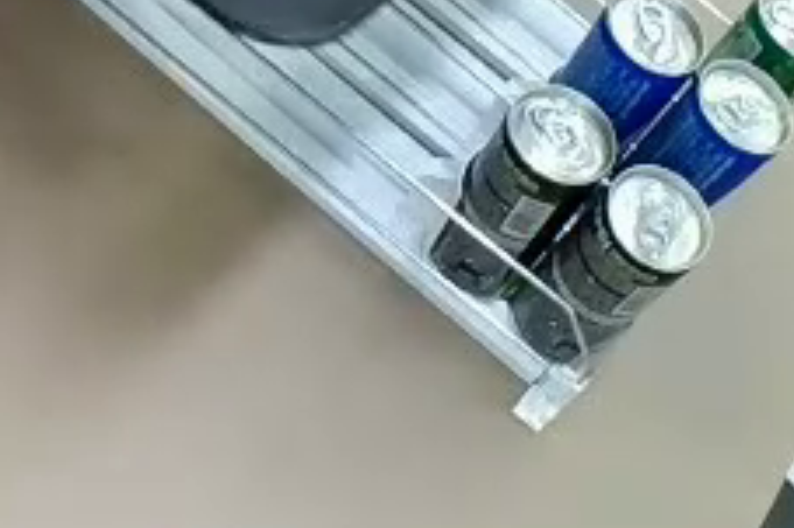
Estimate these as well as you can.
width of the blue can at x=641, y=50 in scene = 6.5cm.
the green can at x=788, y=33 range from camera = 61.3cm.
